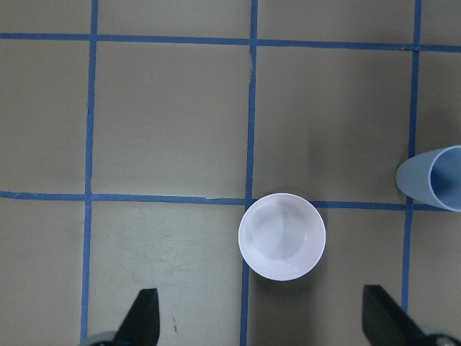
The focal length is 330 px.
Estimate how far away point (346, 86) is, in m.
0.493
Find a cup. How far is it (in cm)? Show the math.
Position in the image: (428, 176)
Edge pixels: (428, 151), (428, 204)
Span in pixels = 204 - 151 = 53 px
True span: about 6.6 cm
Depth = focal length * true span / span in pixels = 330 * 6.6 / 53 = 41.1 cm
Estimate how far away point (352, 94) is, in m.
0.493
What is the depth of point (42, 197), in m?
0.496
